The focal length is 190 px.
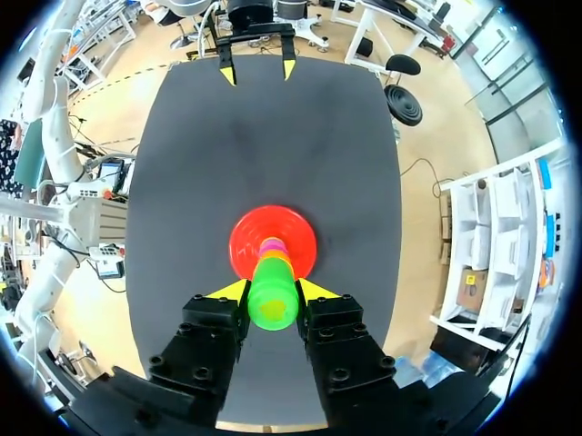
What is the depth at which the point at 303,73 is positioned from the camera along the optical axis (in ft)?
1.395

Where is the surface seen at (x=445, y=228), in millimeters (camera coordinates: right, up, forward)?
(1314, -129, 1109)

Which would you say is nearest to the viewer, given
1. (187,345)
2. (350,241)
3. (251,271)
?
(187,345)

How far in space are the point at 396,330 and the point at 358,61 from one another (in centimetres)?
228.7

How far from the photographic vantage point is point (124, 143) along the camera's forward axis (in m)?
1.165

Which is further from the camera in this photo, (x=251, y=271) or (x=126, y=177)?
(x=126, y=177)

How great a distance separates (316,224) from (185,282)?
0.311 metres

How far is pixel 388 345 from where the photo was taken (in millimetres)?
1054

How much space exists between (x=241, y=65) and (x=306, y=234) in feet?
1.629

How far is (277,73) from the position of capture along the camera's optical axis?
424mm

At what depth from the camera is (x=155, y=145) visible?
40.1 cm

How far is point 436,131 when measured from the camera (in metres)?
1.244

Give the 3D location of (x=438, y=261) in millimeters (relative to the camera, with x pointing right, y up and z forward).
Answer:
(1273, -393, 1116)

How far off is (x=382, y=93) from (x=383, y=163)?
0.783 feet

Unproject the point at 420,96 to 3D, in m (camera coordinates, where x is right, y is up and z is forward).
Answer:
(1.425, 1.176, 1.288)

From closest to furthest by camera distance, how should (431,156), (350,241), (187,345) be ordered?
(187,345) < (350,241) < (431,156)

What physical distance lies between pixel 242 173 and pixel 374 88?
17.68 inches

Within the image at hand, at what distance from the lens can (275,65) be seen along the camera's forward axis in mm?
427

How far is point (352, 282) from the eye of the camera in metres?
0.372

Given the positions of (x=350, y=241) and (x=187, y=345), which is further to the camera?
(x=350, y=241)

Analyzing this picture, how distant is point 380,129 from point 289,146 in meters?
0.244

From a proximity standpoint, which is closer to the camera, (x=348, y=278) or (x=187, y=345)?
(x=187, y=345)

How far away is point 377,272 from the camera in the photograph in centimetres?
37.3
